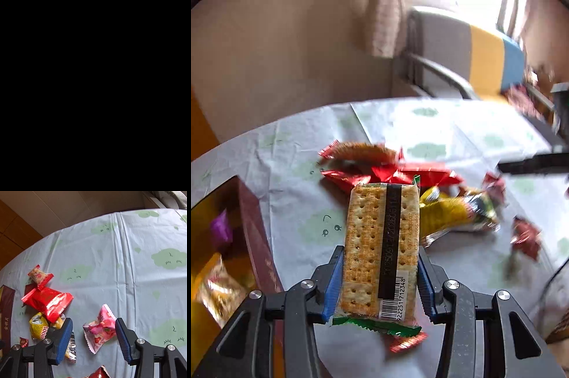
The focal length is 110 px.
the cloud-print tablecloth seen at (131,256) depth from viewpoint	17.8 cm
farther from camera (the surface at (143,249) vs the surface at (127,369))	the surface at (143,249)
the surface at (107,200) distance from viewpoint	87.4 cm
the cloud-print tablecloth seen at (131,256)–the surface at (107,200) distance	108.8 cm
